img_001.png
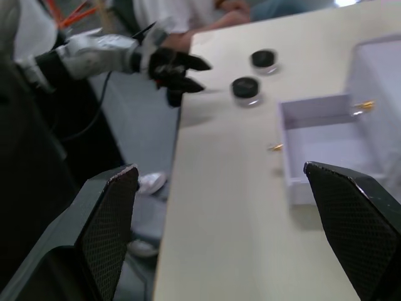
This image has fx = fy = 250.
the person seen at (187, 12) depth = 89.1 cm
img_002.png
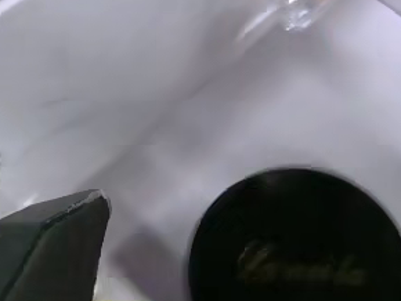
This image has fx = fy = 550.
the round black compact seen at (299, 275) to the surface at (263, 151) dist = 6.2 cm
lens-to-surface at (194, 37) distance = 12.0 cm
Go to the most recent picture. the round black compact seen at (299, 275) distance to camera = 13.2 cm
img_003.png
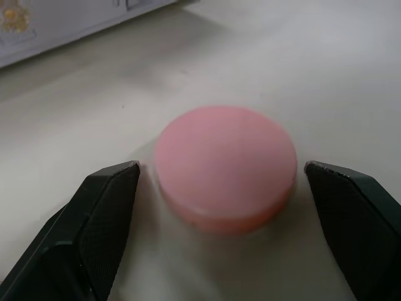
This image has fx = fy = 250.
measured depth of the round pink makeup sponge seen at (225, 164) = 8.4 cm
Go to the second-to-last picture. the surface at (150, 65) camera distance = 11.6 cm
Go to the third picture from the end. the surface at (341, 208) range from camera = 7.8 cm
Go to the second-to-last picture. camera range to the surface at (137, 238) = 17.0 cm
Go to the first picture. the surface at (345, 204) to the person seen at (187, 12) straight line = 96.5 cm
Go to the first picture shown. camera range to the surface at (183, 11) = 88.1 cm
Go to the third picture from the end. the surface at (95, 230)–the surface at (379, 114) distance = 28.3 cm
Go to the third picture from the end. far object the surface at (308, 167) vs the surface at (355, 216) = the surface at (308, 167)
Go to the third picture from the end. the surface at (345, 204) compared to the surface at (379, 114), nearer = the surface at (345, 204)
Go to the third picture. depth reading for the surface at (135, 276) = 8.3 cm
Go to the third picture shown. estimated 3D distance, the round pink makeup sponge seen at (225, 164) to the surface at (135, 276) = 4.9 cm
